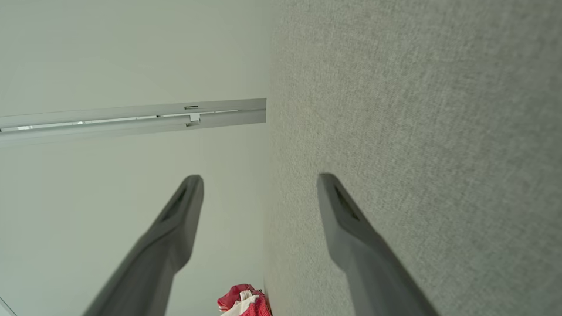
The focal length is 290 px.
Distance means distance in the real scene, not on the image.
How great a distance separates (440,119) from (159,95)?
0.699m

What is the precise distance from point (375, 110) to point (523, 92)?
0.244ft

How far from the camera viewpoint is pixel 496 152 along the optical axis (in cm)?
11.2

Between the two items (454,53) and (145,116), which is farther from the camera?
(145,116)

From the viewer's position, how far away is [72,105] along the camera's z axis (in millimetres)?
656

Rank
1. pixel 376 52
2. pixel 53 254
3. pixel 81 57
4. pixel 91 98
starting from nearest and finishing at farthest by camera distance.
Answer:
pixel 376 52, pixel 81 57, pixel 91 98, pixel 53 254

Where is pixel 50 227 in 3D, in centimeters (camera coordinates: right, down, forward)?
(-71.4, 21.5, 81.2)

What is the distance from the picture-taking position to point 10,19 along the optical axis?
0.533m

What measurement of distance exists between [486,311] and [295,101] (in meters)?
0.210

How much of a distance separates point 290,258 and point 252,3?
564 mm

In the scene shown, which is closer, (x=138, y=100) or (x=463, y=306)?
(x=463, y=306)

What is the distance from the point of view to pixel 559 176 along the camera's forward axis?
95 millimetres

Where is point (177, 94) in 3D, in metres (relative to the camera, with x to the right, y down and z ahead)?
(-0.264, -0.163, 0.715)

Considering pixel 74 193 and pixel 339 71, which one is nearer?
pixel 339 71

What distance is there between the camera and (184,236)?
0.085 meters

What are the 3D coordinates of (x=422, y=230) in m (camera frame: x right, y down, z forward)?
(0.069, 0.036, 0.150)

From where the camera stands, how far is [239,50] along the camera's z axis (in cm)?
70.0

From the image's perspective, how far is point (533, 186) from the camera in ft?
0.334

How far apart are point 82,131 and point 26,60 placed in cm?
19.6

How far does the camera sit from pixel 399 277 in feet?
0.235

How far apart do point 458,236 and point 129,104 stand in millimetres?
746

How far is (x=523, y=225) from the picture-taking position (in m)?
0.106

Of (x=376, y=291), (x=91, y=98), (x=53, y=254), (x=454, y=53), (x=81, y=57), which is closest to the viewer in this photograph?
(x=376, y=291)
